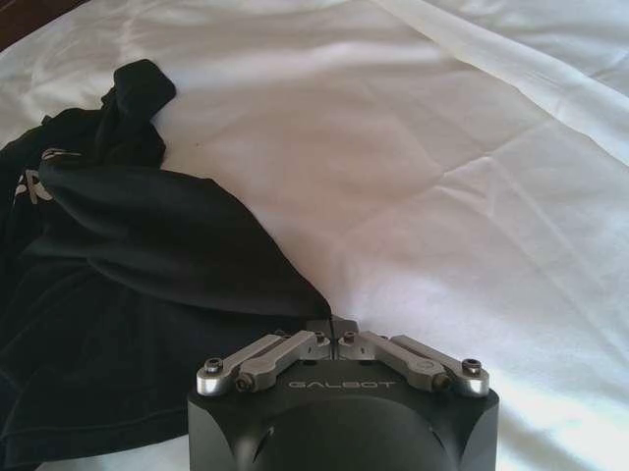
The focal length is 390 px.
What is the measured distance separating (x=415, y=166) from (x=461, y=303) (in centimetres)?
10.5

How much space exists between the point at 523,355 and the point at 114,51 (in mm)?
795

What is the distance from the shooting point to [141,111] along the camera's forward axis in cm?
49.6

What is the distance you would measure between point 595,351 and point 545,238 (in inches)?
2.51

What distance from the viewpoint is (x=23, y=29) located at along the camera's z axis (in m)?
2.35

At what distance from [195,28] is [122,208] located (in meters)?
0.38

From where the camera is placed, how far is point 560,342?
191mm

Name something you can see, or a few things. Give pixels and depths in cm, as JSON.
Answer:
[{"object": "shirt", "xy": [128, 266], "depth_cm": 31.9}]

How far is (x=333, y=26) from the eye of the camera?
41.4cm

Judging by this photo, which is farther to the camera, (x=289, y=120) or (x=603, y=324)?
(x=289, y=120)

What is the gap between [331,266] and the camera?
0.26 m

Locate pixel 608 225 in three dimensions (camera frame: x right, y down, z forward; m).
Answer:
(0.164, -0.007, 0.209)

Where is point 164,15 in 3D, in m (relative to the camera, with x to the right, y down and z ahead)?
(-0.266, -0.410, 0.701)

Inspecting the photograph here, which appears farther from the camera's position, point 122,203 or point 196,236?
point 122,203

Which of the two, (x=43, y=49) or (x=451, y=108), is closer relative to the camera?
(x=451, y=108)

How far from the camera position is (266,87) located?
1.340 feet

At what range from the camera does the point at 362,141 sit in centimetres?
30.1

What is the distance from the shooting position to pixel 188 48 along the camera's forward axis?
21.69 inches
